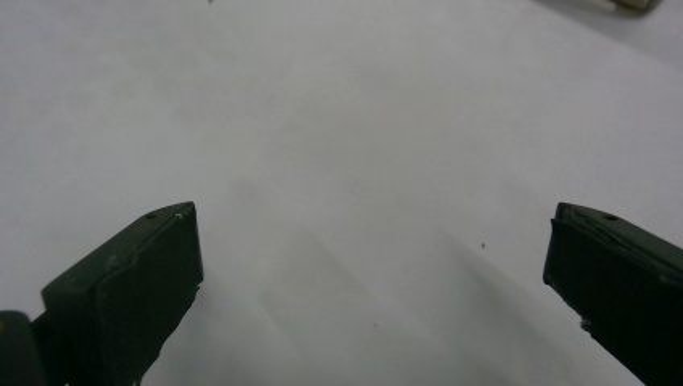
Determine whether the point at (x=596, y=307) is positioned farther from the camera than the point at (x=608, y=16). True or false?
false
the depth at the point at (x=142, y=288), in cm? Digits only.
6.5
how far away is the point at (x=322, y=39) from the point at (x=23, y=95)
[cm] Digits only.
13.6
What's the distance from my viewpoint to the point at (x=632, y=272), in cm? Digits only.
6.4
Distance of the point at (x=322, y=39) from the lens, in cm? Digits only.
16.5
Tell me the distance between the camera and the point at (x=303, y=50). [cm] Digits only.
16.2
